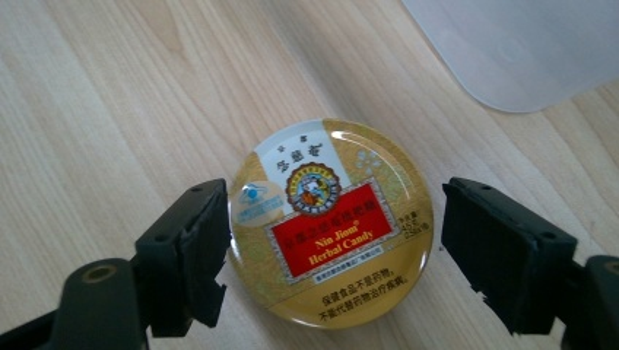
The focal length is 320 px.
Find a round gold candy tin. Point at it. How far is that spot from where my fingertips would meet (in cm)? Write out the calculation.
Where the fingertips would meet: pixel (334, 193), depth ≈ 11.2 cm
Round gold candy tin: pixel (332, 206), depth ≈ 10.4 cm
Ahead = object depth - fingertip depth = 10.4 - 11.2 = -0.8 cm
Right of the fingertips ≈ -0.1 cm
Down from the fingertips ≈ 0.4 cm
Straight-line distance = sqrt(ahead^2 + right^2 + down^2) = sqrt((-0.8)^2 + (-0.1)^2 + 0.4^2) = 0.9 cm
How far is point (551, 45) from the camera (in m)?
0.14
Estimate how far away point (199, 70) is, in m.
0.14
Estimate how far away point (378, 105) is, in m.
0.13
